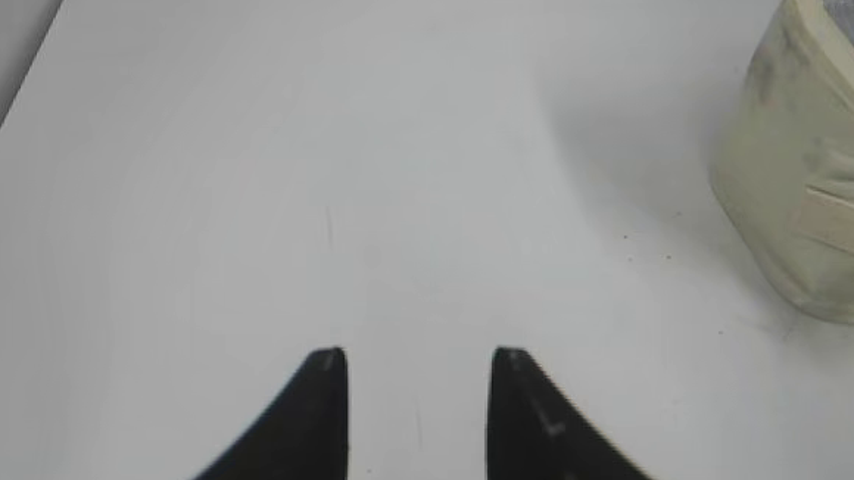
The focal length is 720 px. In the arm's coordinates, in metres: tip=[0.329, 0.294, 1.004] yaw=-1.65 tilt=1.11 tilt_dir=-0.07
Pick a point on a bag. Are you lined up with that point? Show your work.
Bag: at (797, 156)
Where the gripper would land if it went straight down: below the image
Offset right in the image ≈ 0.195 m
Offset up in the image ≈ 0.219 m
Image right, in the arm's axes = (cos(yaw), sin(yaw)) = (cos(-1.65), sin(-1.65)) = (-0.079, -0.997)
Image up, in the arm's axes = (-sin(yaw), cos(yaw)) = (0.997, -0.079)
Move = offset right · image right + offset up · image up = 0.195 · (-0.079, -0.997) + 0.219 · (0.997, -0.079) = (0.203, -0.212) m
Target = tip + move = (0.329, 0.294) + (0.203, -0.212) = (0.532, 0.082) m
Length of the move = √(0.203² + (-0.212)²) = 0.294 m
Lined up (within 0.02 m)? 0.294 ≥ 0.02, so no
